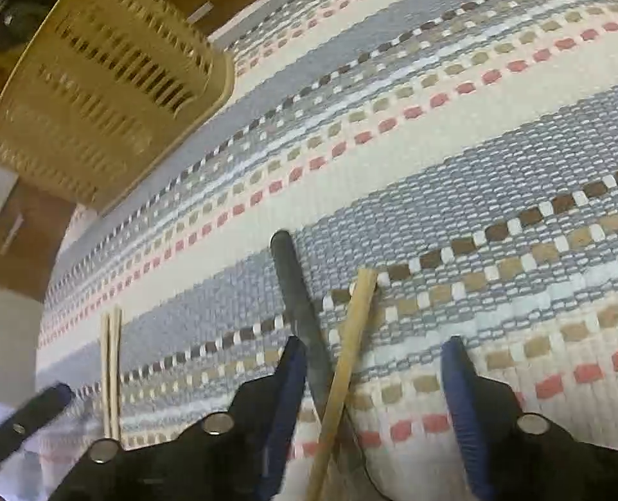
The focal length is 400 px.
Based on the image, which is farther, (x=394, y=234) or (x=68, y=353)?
(x=68, y=353)

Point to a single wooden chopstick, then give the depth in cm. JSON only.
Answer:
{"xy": [333, 408], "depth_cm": 13.4}

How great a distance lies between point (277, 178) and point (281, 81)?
0.078 m

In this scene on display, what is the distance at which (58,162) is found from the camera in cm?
27.2

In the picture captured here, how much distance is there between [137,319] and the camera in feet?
0.800

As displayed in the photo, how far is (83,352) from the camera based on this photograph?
28.8 cm

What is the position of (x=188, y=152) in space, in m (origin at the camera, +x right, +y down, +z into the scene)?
(-0.089, -0.071, 0.274)

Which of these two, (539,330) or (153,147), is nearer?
(539,330)

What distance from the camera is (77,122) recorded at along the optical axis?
0.244 metres

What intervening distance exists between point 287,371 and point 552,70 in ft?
0.507

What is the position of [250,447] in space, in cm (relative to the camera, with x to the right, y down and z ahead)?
(-1.4, 4.3, 7.8)

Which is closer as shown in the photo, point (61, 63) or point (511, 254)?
point (511, 254)

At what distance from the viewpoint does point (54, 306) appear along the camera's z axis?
1.200 ft

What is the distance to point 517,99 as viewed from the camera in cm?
13.7

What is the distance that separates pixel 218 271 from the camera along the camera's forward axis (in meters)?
0.207

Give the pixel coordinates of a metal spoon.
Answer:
(313, 351)

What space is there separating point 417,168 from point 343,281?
0.055 meters

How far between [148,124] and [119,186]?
2.89 inches

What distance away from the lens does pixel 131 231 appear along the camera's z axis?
289mm
